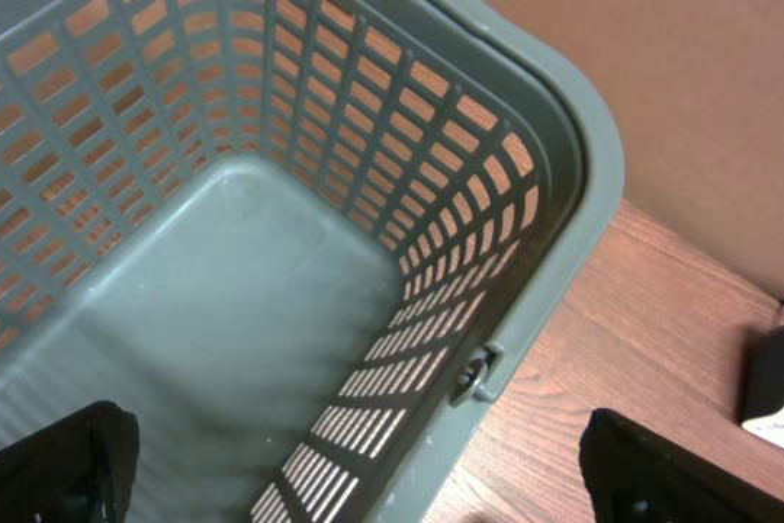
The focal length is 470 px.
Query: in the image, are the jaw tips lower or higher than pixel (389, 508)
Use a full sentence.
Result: The jaw tips are higher in the image.
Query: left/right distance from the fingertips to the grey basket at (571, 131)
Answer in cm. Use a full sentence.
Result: The off-center distance of the grey basket at (571, 131) from the gripper centerline is 10.1 cm right.
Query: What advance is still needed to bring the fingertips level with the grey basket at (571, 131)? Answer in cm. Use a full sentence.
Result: Measured along the approach axis, the fingertips are short of the grey basket at (571, 131) by 15.2 cm.
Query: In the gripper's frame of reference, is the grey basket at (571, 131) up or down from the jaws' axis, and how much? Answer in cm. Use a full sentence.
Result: Relative to where the jaws point in the wrist view, the grey basket at (571, 131) is 3.1 cm up.
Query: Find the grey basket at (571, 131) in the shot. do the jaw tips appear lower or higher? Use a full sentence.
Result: The jaw tips are lower in the shot.
